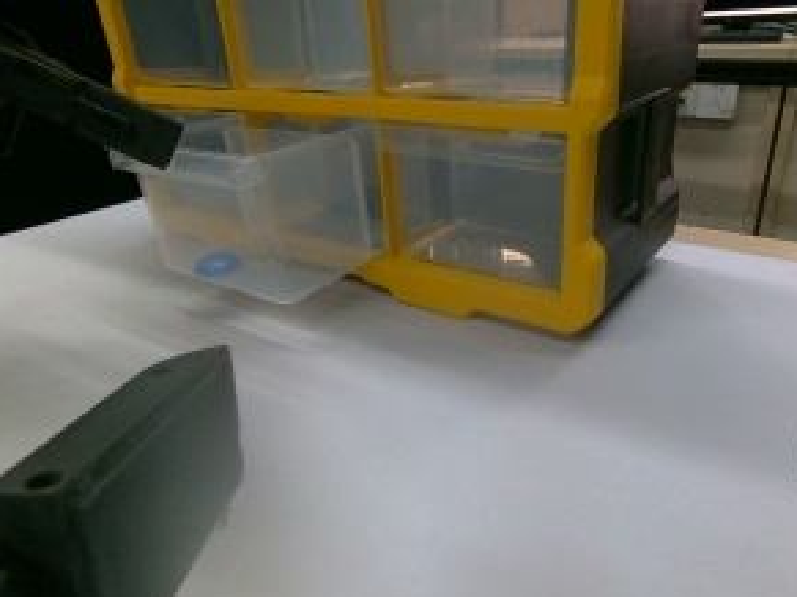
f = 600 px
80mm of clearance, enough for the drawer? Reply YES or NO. NO
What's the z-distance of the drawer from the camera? Close to 294mm.
